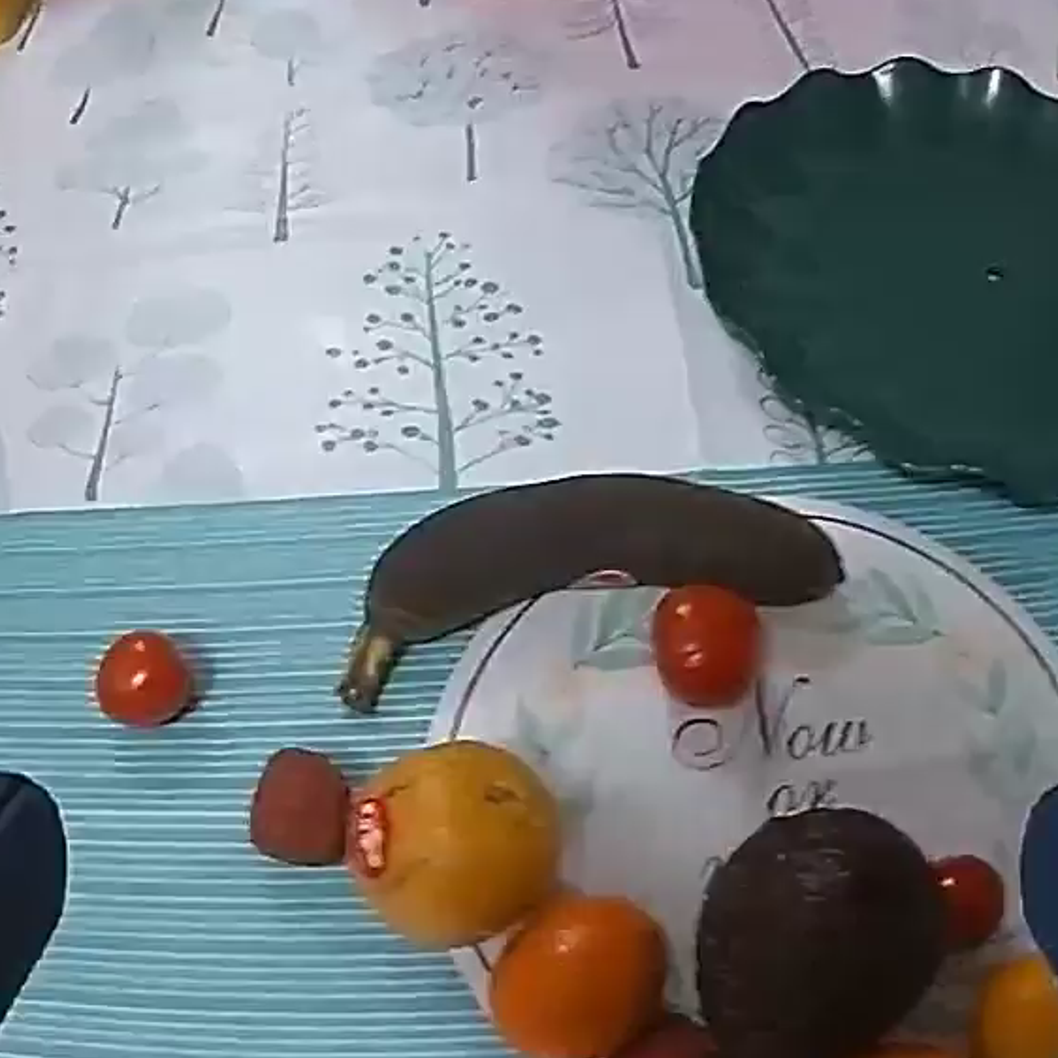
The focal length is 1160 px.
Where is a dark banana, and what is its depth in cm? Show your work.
Pixel: (479, 554)
Endpoints: (363, 616), (791, 510)
Size in pixels = √((791 - 363)² + (616 - 510)²) = 441 px
Real size ≈ 13.2 cm
Depth = focal length × real size / size in pixels = 1160 × 13.2 / 441 = 34.7 cm
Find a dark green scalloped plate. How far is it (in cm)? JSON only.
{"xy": [981, 283], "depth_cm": 42.8}
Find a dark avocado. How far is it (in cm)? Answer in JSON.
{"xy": [823, 929], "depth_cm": 24.5}
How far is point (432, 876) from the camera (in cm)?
26.2
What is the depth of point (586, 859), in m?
0.307
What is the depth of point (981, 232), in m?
0.446
